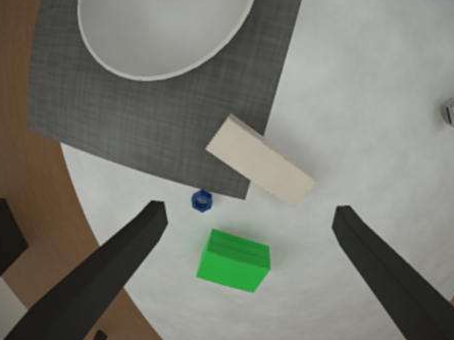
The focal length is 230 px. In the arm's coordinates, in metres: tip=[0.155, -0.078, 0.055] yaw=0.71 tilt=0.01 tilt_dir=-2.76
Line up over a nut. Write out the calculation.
Nut: pixel (200, 204)
Spot straight below the gripper: (251, 166)
Gap right in the picture: about -0.051 m
Gap up in the picture: about -0.052 m
Picture right, in the arm's axes = (cos(yaw), sin(yaw)) = (cos(0.71), sin(0.71)) = (0.758, 0.652)
Picture up, in the arm's axes = (-sin(yaw), cos(yaw)) = (-0.652, 0.758)
Move = gap right * picture right + gap up * picture up = -0.051 * (0.758, 0.652) + (-0.052) * (-0.652, 0.758) = (-0.005, -0.073) m
New position = tip + move = (0.155, -0.078) + (-0.005, -0.073) = (0.150, -0.151) m
Length of the move = sqrt((-0.005)^2 + (-0.073)^2) = 0.073 m
Lined up before the move (within 0.02 m)? 0.073 >= 0.02, so no
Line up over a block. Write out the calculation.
Block: pixel (261, 161)
Spot straight below the gripper: (251, 166)
Gap right in the picture: about 0.008 m
Gap up in the picture: about 0.005 m
Picture right, in the arm's axes = (cos(yaw), sin(yaw)) = (cos(0.71), sin(0.71)) = (0.758, 0.652)
Picture up, in the arm's axes = (-sin(yaw), cos(yaw)) = (-0.652, 0.758)
Move = gap right * picture right + gap up * picture up = 0.008 * (0.758, 0.652) + 0.005 * (-0.652, 0.758) = (0.003, 0.009) m
New position = tip + move = (0.155, -0.078) + (0.003, 0.009) = (0.158, -0.069) m
Length of the move = sqrt(0.003^2 + 0.009^2) = 0.009 m
Lined up before the move (within 0.02 m)? 0.009 < 0.02, so yes
